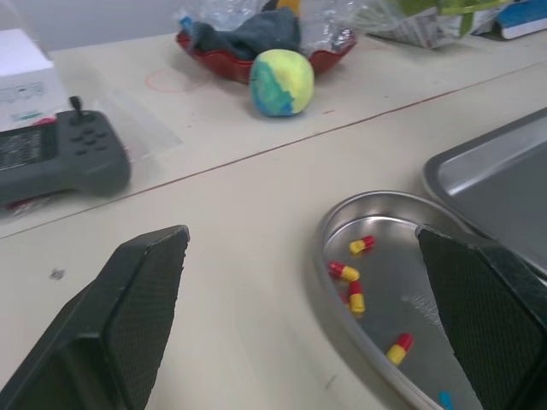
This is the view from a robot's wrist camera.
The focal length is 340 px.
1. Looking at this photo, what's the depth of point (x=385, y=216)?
24.9 centimetres or so.
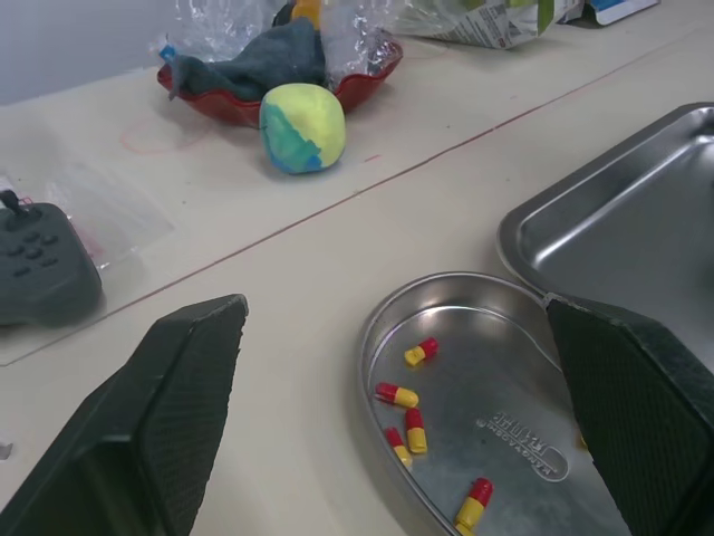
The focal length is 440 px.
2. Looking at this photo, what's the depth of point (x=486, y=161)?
35.3 centimetres or so.
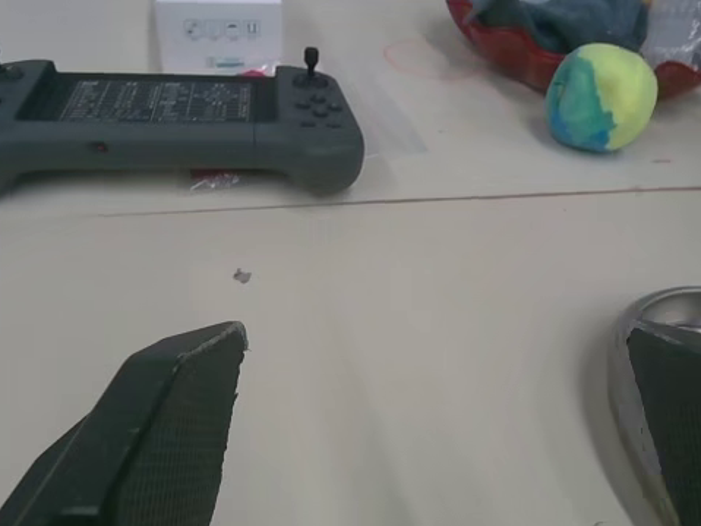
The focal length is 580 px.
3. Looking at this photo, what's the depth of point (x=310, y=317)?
24.7 centimetres or so.
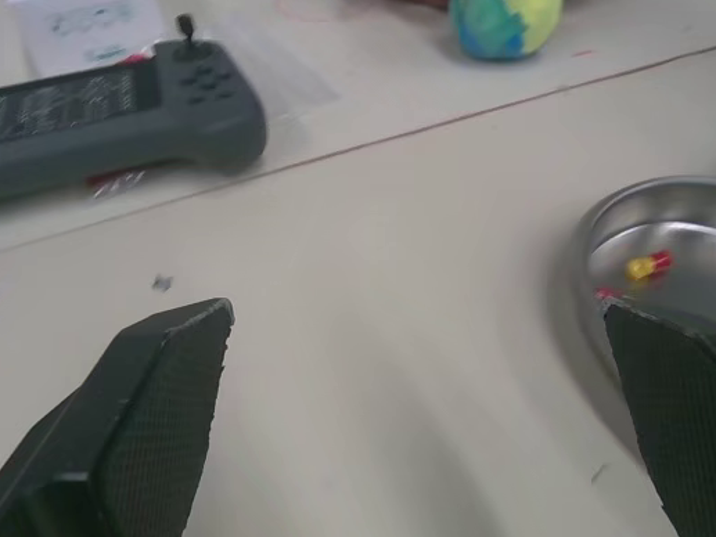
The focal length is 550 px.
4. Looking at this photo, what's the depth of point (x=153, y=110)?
25.2 centimetres or so.
